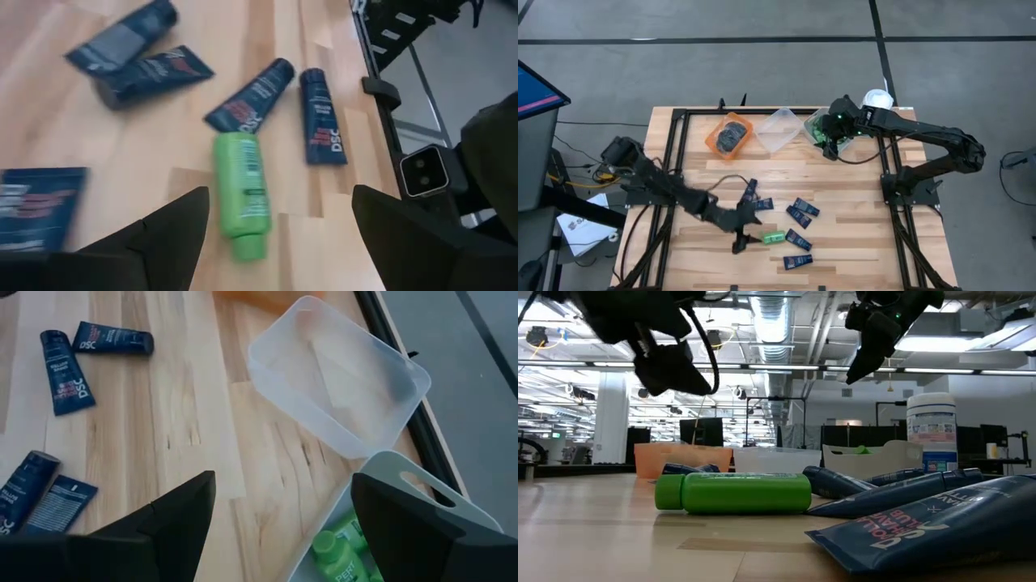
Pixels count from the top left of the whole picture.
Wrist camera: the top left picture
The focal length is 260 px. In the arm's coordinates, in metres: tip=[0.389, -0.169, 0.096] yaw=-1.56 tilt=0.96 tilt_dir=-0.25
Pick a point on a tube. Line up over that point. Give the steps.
Tube: at (248, 98)
Spot straight below the gripper: (230, 241)
Gap right in the image: about 0.007 m
Gap up in the image: about 0.130 m
Image right, in the arm's axes = (cos(yaw), sin(yaw)) = (cos(-1.56), sin(-1.56)) = (0.011, -1.000)
Image up, in the arm's axes = (-sin(yaw), cos(yaw)) = (1.000, 0.011)
Move = gap right * image right + gap up * image up = 0.007 * (0.011, -1.000) + 0.130 * (1.000, 0.011) = (0.130, -0.006) m
Target = tip + move = (0.389, -0.169) + (0.130, -0.006) = (0.519, -0.175) m
Distance to move = sqrt(0.130^2 + (-0.006)^2) = 0.130 m
Lined up already (within 0.02 m)? 0.130 >= 0.02, so no
